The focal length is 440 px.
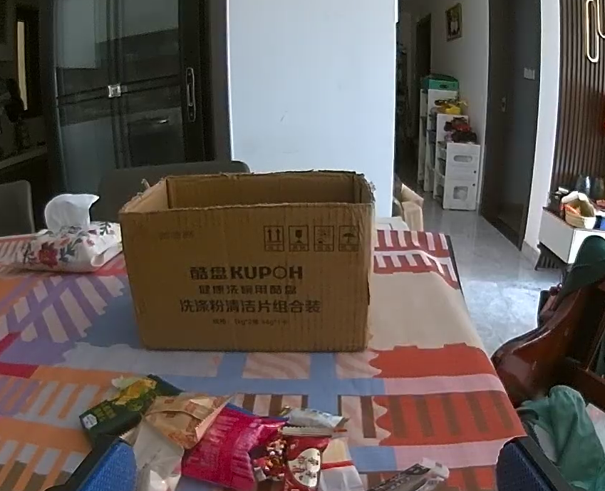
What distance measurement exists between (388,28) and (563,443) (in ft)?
4.739

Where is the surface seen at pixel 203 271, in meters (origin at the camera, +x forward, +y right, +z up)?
(0.395, -0.090, -0.023)

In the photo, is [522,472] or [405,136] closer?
[522,472]

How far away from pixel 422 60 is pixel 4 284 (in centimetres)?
520.8

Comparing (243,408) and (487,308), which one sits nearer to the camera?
(243,408)

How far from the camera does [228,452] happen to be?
0.268 metres

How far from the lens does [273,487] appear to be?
0.266 m

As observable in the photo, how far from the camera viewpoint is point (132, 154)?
5.683ft

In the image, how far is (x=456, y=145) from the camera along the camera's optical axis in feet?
11.596

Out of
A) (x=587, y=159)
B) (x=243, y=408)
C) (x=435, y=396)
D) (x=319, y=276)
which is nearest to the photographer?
(x=243, y=408)

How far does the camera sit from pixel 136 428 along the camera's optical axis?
0.288 meters

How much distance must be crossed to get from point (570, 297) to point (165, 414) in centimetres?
54.6

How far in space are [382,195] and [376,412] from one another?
4.518 ft

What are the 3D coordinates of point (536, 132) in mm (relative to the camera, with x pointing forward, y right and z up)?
(2721, 1620, 849)

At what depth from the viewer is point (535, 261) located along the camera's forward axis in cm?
251.6

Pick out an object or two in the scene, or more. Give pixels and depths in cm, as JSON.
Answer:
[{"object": "floral tissue pouch", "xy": [68, 244], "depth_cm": 63.4}, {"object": "open cardboard box", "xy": [249, 273], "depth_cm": 39.3}, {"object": "dark green packet", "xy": [117, 405], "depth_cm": 31.9}, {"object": "white packet", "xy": [156, 477], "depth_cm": 23.7}]

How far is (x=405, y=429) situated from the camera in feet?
1.038

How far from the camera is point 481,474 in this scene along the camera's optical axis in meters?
0.263
